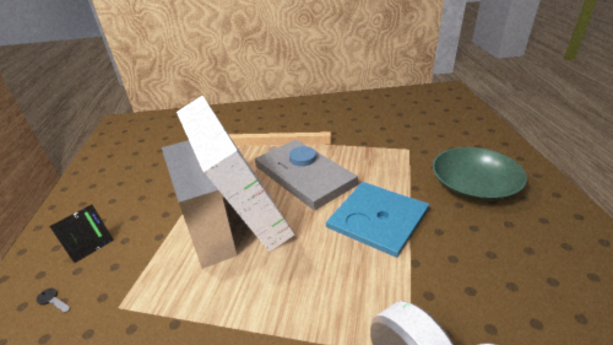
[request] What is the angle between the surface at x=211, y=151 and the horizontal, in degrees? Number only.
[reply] 20
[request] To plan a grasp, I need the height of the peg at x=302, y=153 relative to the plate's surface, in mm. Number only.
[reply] 11
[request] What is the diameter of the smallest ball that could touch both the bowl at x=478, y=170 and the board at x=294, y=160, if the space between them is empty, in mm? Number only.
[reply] 113
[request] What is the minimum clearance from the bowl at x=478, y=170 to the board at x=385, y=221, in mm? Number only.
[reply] 37
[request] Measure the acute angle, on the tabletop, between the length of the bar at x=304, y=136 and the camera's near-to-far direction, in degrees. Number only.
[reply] 85
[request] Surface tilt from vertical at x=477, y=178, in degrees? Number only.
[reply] 89
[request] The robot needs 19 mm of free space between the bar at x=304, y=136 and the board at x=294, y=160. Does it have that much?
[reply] no
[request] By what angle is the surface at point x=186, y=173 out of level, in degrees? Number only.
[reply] 0
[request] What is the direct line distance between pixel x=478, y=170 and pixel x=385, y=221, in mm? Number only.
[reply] 206
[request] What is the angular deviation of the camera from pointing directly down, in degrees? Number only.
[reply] 55
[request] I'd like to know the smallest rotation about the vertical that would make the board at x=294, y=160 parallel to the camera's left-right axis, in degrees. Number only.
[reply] 51
